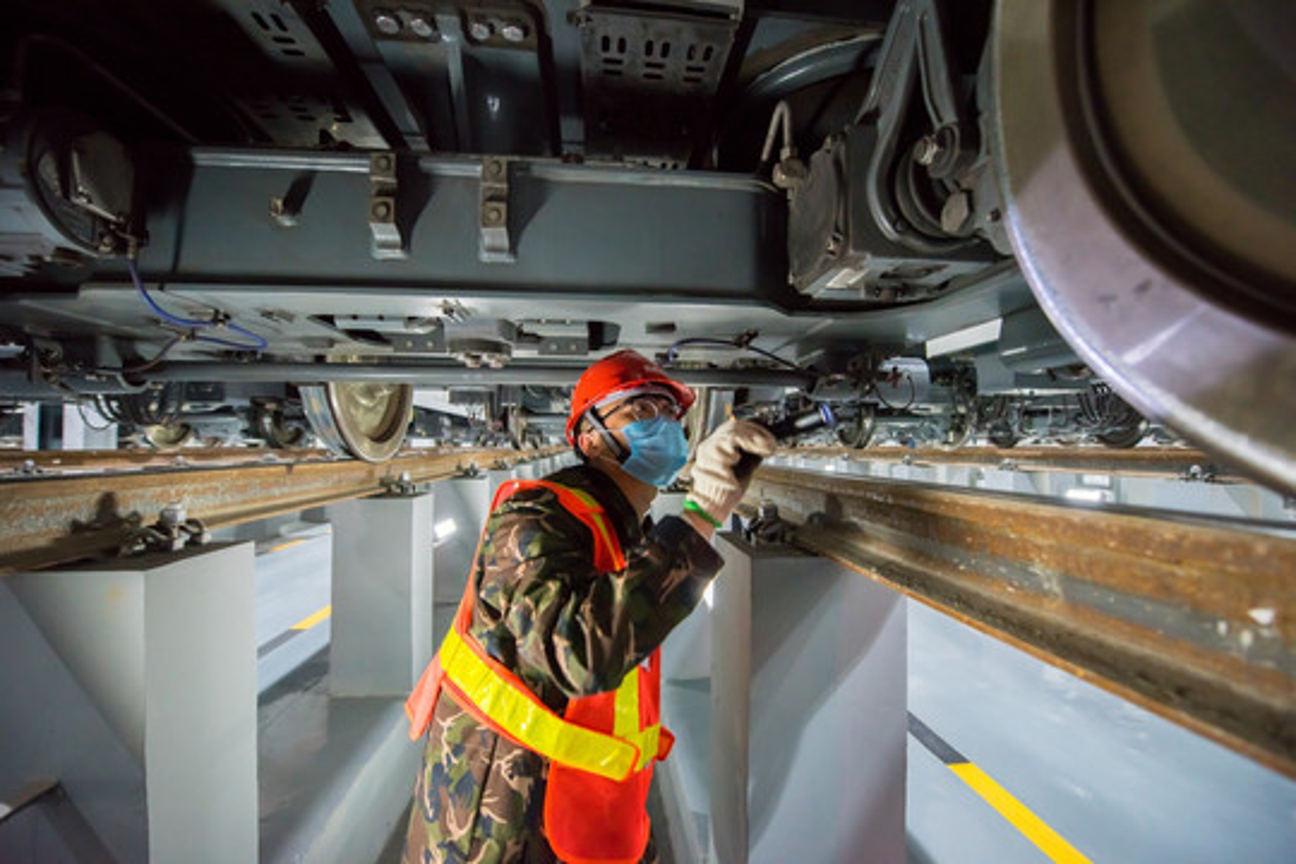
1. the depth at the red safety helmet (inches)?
45.6 inches
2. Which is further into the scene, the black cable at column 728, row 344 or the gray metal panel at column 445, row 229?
the black cable
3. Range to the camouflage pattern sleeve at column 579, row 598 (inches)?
34.6 inches
